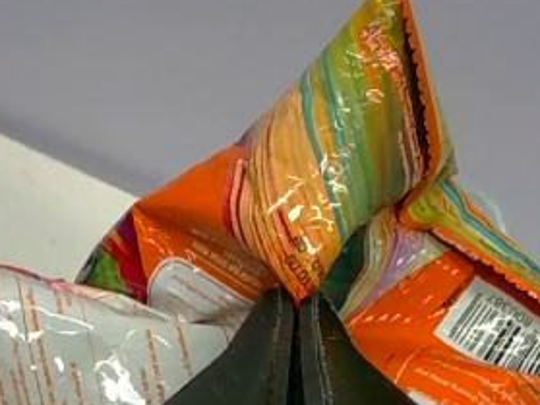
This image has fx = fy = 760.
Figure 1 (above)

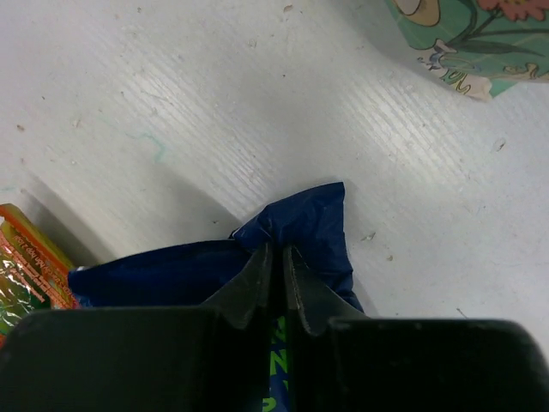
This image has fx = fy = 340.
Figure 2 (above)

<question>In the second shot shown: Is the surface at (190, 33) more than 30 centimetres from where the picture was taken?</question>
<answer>no</answer>
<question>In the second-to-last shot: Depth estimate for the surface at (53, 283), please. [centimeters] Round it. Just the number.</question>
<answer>15</answer>
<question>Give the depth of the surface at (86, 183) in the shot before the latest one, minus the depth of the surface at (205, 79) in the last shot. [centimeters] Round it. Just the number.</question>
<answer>51</answer>
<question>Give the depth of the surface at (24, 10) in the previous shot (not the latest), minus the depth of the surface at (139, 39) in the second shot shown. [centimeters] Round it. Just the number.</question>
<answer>43</answer>
